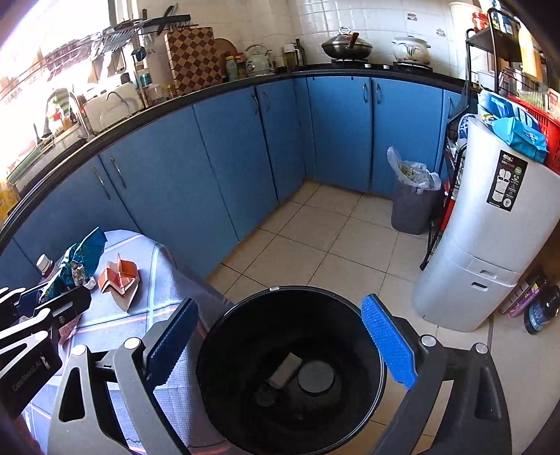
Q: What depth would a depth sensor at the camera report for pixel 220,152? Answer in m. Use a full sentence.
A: The distance from the camera to pixel 220,152 comes out to 0.81 m.
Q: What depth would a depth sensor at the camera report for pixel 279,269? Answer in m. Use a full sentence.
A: The distance from the camera to pixel 279,269 comes out to 0.99 m.
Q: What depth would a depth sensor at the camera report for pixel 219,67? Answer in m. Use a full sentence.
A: The distance from the camera to pixel 219,67 comes out to 0.96 m.
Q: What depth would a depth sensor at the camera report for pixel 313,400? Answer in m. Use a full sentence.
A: The distance from the camera to pixel 313,400 comes out to 0.32 m.
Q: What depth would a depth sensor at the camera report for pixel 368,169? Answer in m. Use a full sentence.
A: The distance from the camera to pixel 368,169 comes out to 1.16 m.
